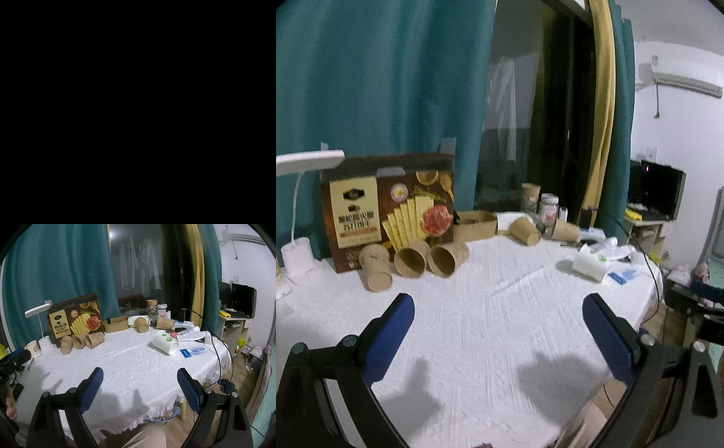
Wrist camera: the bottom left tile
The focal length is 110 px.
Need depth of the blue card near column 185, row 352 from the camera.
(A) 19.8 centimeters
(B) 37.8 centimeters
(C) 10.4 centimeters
(B) 37.8 centimeters
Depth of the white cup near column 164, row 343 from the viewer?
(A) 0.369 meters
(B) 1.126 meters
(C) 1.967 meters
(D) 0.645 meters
(A) 0.369 meters
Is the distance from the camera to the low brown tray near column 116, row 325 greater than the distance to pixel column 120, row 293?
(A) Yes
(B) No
(B) No
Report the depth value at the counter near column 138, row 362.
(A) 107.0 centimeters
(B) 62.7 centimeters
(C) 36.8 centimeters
(C) 36.8 centimeters
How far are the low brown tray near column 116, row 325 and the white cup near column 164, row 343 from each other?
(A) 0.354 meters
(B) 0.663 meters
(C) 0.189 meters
(A) 0.354 meters
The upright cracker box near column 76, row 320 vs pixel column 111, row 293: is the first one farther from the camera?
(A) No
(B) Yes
(A) No
